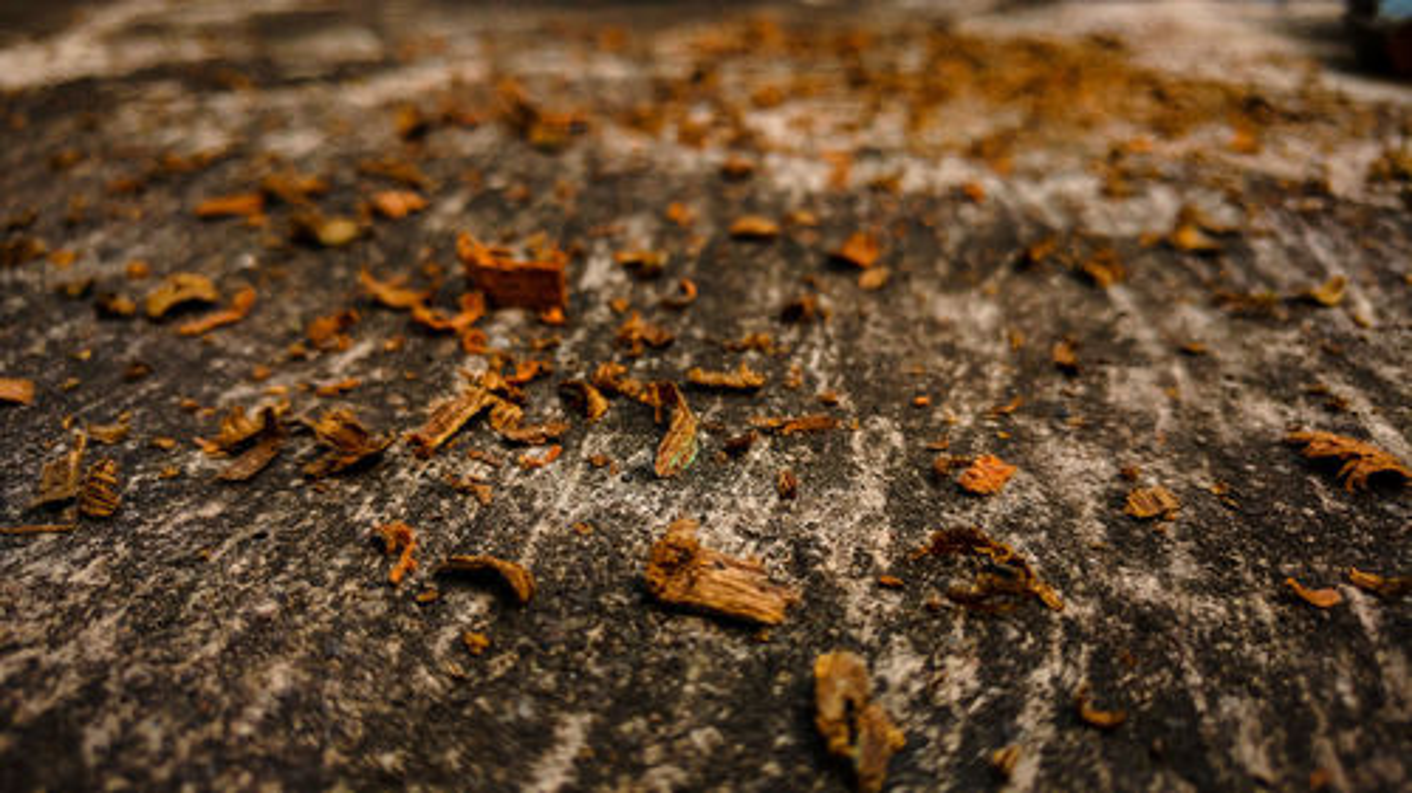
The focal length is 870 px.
range to point (730,382):
12.1 centimetres
the dried plant debris located at (713,579)/point (780,320) farther from lens:
point (780,320)
distance camera to point (1105,565):
9.8 centimetres
point (1328,348) camera depth:
12.8 centimetres
line length the dried plant debris located at (713,579) to point (780,320):
5.2 centimetres
